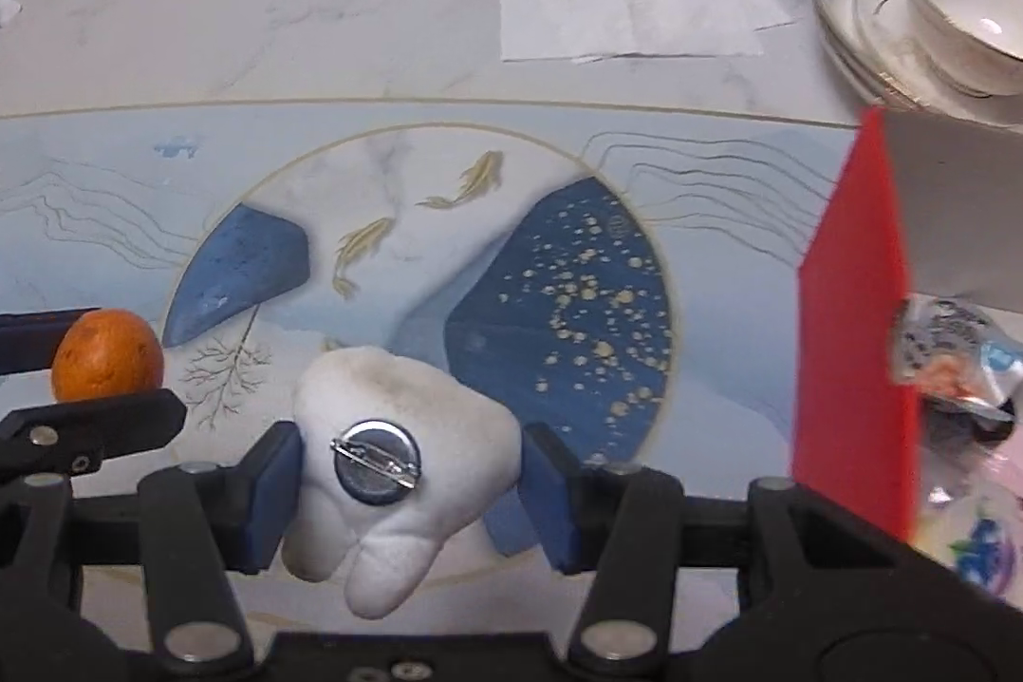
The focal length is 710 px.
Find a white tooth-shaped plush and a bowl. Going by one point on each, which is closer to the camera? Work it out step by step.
White tooth-shaped plush: at (406, 456), depth ≈ 12.6 cm
Bowl: at (985, 14), depth ≈ 28.9 cm
Compare the depths: 12.6 < 28.9
Answer: white tooth-shaped plush
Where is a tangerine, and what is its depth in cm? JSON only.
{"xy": [107, 353], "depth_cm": 17.4}
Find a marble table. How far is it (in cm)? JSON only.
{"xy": [288, 5], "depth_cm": 48.7}
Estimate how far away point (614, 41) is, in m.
0.403
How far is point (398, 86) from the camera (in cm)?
41.2
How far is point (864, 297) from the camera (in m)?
0.199
